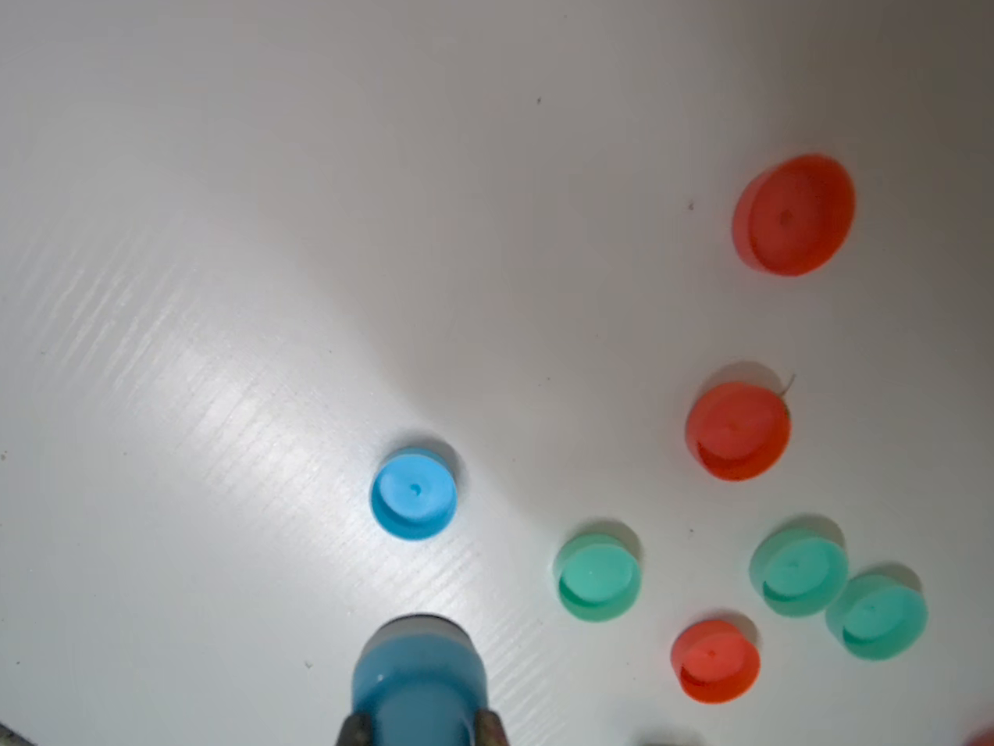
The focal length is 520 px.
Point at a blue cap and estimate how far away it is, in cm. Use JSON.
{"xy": [415, 495], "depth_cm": 16.1}
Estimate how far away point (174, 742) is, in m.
0.194
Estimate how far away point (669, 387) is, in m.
0.153
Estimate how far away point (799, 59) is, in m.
0.128
